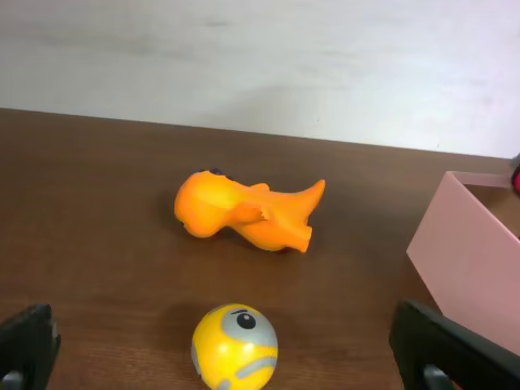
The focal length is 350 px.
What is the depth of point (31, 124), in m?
0.568
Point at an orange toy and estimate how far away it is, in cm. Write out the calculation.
Position in the image: (265, 215)
Opposite edges: (174, 204), (308, 216)
Span in the image = sqrt((308 - 174)**2 + (216 - 204)**2) = 135 px
Real span ~ 13.0 cm
Distance = focal length * real span / span in the image = 350 * 13.0 / 135 = 33.7 cm
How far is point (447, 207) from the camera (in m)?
0.304
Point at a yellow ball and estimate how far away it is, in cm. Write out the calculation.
Position in the image: (234, 337)
Opposite edges: (192, 347), (276, 347)
Span in the image = 276 - 192 = 84 px
Real span ~ 5.5 cm
Distance = focal length * real span / span in the image = 350 * 5.5 / 84 = 22.9 cm
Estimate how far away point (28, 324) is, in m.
0.082
